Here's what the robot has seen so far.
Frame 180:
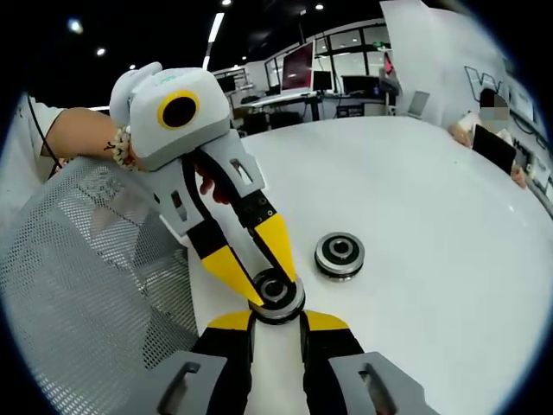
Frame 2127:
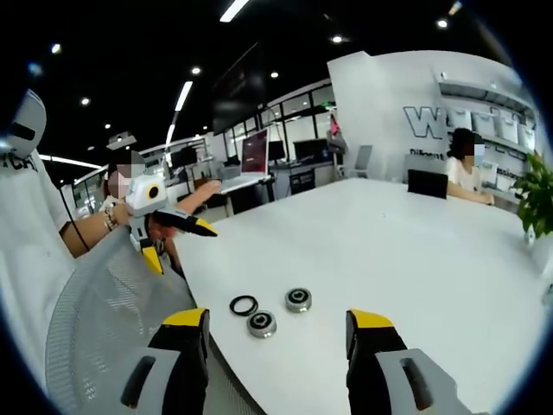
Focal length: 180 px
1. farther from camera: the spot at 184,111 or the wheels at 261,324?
the spot at 184,111
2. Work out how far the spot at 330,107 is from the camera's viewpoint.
305.7 cm
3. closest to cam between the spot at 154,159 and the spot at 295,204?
the spot at 295,204
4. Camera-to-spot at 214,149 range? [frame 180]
12.9 cm
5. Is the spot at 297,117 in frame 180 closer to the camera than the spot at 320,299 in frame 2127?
nope
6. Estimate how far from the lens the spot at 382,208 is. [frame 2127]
61.0 cm
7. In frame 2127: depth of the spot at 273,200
104.0 cm
